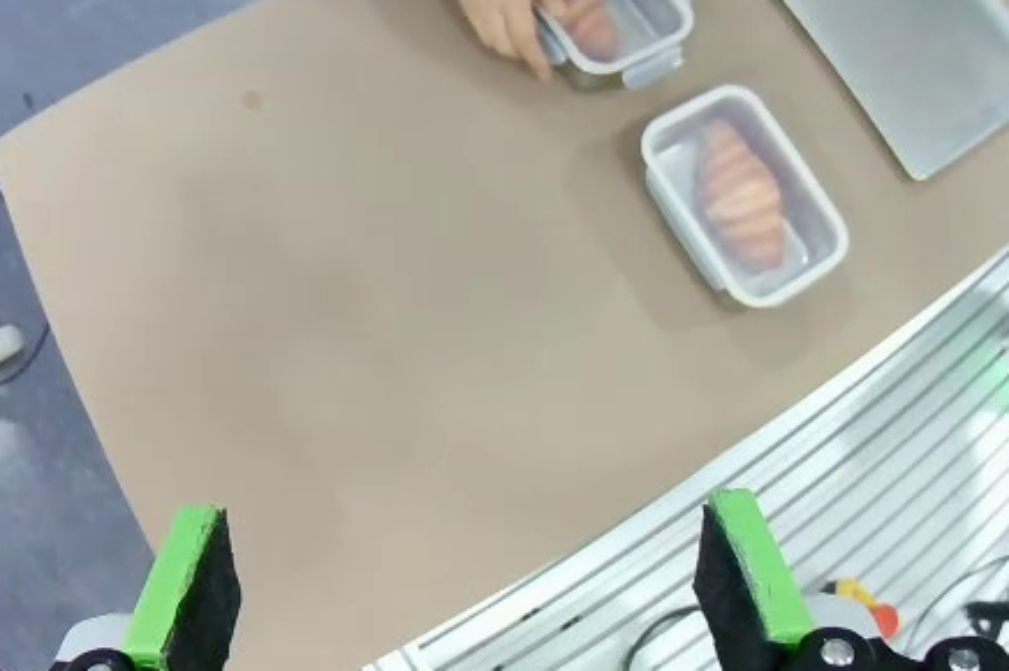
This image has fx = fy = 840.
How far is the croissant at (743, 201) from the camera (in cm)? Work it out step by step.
Real span ≈ 13.0 cm
Endpoints: (704, 142), (781, 258)
Span in pixels = √((781 - 704)² + (258 - 142)²) = 139 px
Distance = focal length × real span / span in pixels = 840 × 13.0 / 139 = 78.6 cm
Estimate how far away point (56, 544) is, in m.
1.495
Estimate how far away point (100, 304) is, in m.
0.707
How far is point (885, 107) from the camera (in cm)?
80.5
